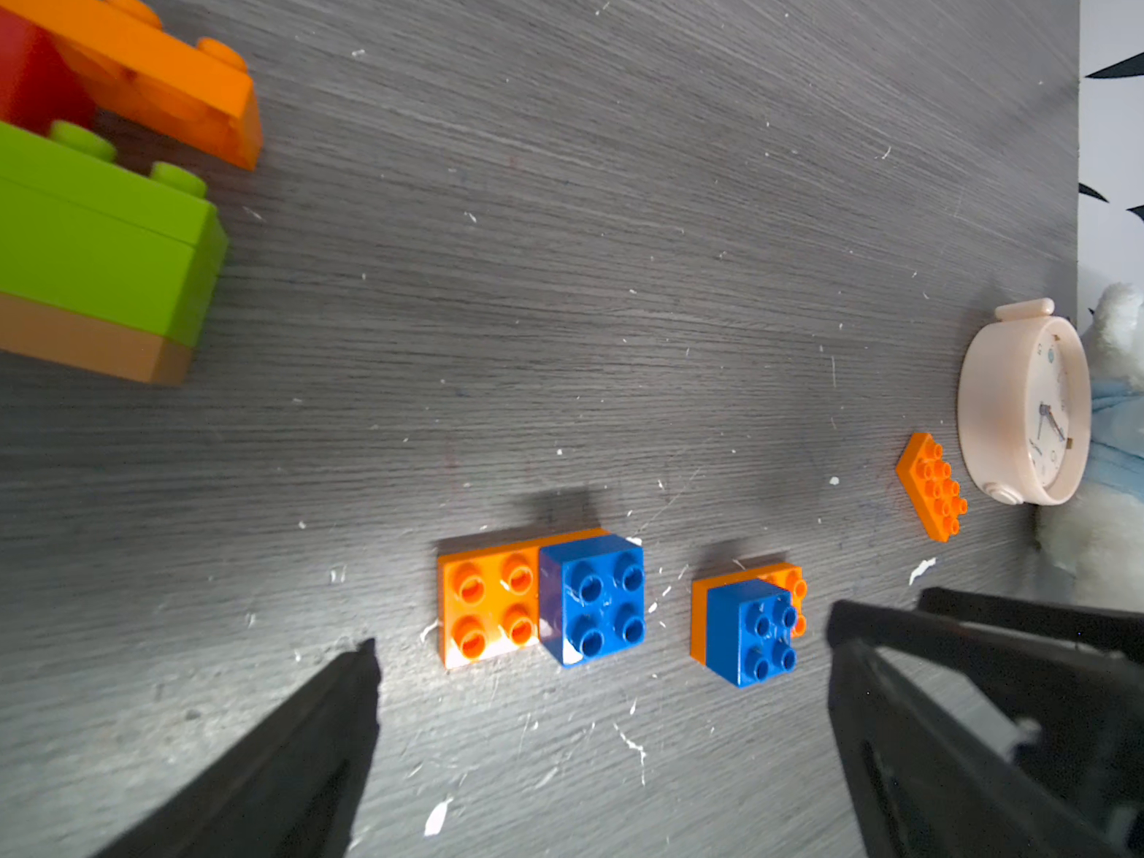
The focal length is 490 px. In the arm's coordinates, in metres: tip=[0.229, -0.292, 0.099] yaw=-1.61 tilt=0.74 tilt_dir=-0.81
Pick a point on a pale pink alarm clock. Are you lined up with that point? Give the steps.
Pale pink alarm clock: pixel (1020, 416)
Spot straight below the gripper: (473, 583)
Offset right in the image ≈ 0.345 m
Offset up in the image ≈ 0.052 m
Image right, in the arm's axes = (cos(yaw), sin(yaw)) = (cos(-1.61), sin(-1.61)) = (-0.039, -0.999)
Image up, in the arm's axes = (-sin(yaw), cos(yaw)) = (0.999, -0.039)
Move = offset right × image right + offset up × image up = 0.345 × (-0.039, -0.999) + 0.052 × (0.999, -0.039) = (0.038, -0.347) m
New position = tip + move = (0.229, -0.292) + (0.038, -0.347) = (0.267, -0.639) m
Distance to move = √(0.038² + (-0.347)²) = 0.349 m
Lined up (within 0.02 m)? 0.349 ≥ 0.02, so no
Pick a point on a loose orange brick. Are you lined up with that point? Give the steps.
Loose orange brick: pixel (931, 487)
Spot straight below the gripper: (473, 583)
Offset right in the image ≈ 0.289 m
Offset up in the image ≈ 0.010 m
Image right, in the arm's axes = (cos(yaw), sin(yaw)) = (cos(-1.61), sin(-1.61)) = (-0.039, -0.999)
Image up, in the arm's axes = (-sin(yaw), cos(yaw)) = (0.999, -0.039)
Move = offset right × image right + offset up × image up = 0.289 × (-0.039, -0.999) + 0.010 × (0.999, -0.039) = (-0.001, -0.289) m
New position = tip + move = (0.229, -0.292) + (-0.001, -0.289) = (0.228, -0.581) m
Distance to move = √((-0.001)² + (-0.289)²) = 0.289 m
Lined up (within 0.02 m)? 0.289 ≥ 0.02, so no
